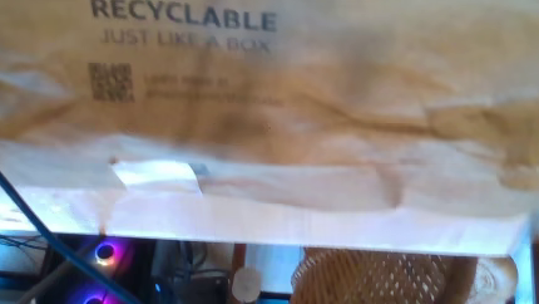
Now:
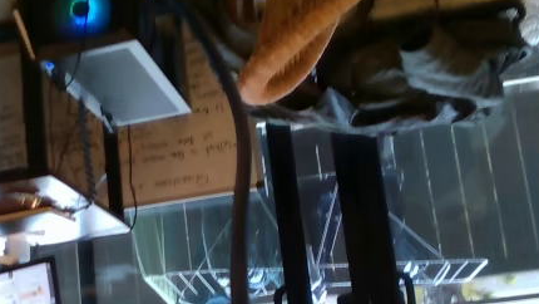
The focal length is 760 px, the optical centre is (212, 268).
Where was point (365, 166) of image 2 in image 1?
out of view
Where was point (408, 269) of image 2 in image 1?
out of view
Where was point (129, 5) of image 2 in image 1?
out of view
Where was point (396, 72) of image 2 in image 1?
out of view
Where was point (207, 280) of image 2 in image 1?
out of view
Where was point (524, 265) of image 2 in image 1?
out of view
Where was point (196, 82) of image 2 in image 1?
out of view
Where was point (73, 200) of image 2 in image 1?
out of view
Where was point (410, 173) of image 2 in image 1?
out of view
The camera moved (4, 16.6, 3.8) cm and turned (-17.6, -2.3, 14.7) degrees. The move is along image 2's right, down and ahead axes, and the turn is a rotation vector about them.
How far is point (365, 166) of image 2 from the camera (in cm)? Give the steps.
In image 1: out of view, so can't triangulate
Estimated depth ≈ 235.7 cm
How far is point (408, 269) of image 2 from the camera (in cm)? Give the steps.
In image 1: out of view, so can't triangulate
Estimated depth ≈ 280.6 cm
